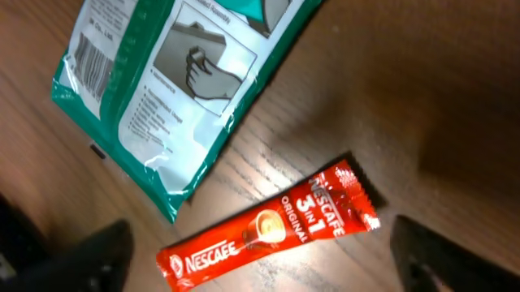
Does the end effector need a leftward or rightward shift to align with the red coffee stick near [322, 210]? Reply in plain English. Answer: My answer: right.
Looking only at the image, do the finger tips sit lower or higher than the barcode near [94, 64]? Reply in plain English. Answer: In the image, the finger tips appear lower than the barcode near [94, 64].
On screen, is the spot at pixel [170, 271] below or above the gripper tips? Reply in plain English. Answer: The spot at pixel [170, 271] appears below the gripper tips in the shot.
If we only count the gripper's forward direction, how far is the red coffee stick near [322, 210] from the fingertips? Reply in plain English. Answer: 31mm.
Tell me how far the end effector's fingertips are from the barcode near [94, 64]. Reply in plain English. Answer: Approximately 152mm.
